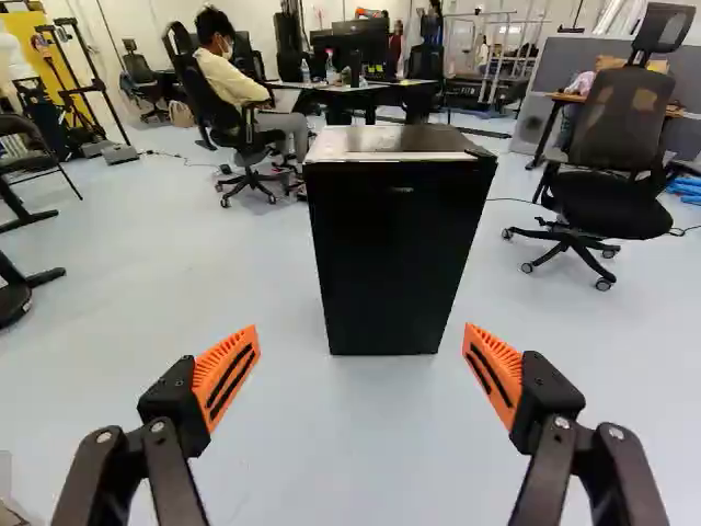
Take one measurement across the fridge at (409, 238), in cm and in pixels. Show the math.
Actual span ≈ 46.3 cm
Edge pixels: (312, 238), (473, 238)
Span in the image = 473 − 312 = 161 px
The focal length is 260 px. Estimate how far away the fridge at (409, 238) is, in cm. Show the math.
Depth = focal length × actual span / span in the image = 260 × 46.3 / 161 = 74.8 cm
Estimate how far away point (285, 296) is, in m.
1.404
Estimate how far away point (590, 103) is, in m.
1.297
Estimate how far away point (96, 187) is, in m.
2.759
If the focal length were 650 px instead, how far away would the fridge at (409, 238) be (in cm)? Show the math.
Depth = focal length × actual span / span in the image = 650 × 46.3 / 161 = 186.9 cm
